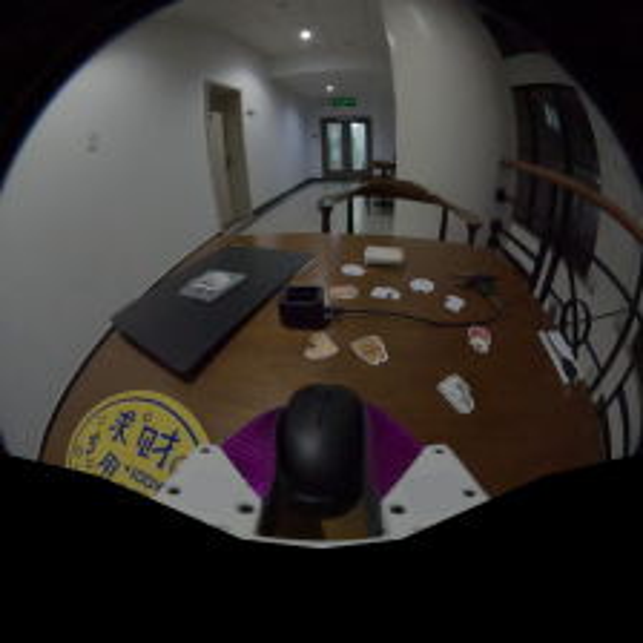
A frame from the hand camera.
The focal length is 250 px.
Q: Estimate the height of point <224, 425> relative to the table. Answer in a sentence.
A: Its height is 0.0 centimeters.
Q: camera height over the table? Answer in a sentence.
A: It's 19.0 centimeters up.
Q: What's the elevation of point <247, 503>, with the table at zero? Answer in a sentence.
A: It's 10.4 centimeters up.
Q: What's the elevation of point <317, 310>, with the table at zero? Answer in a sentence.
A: It's 2.2 centimeters up.
